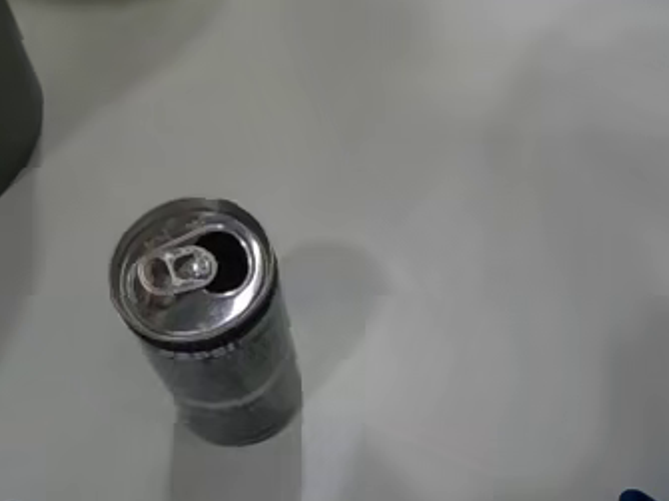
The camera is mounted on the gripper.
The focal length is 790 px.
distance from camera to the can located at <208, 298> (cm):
24.4
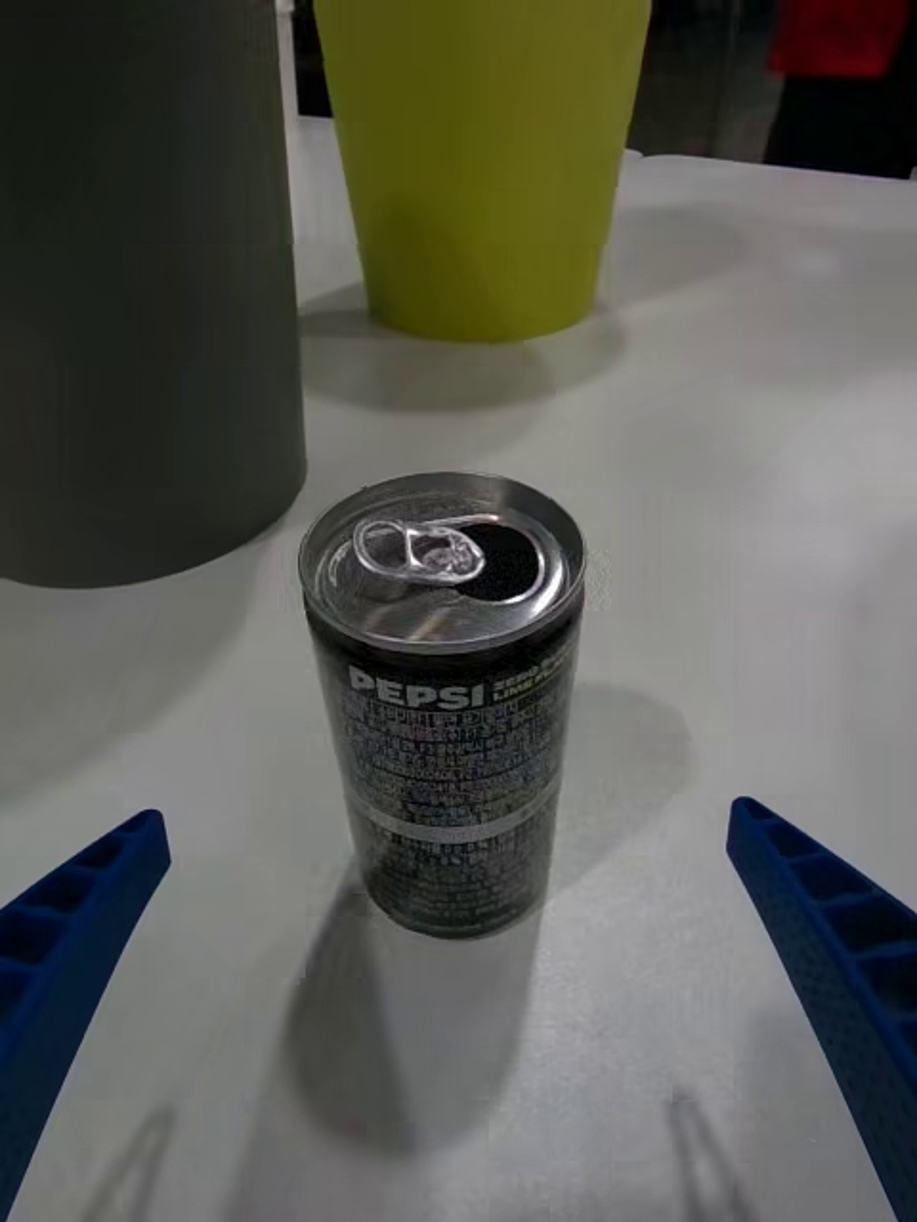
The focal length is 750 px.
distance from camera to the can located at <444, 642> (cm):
12.4
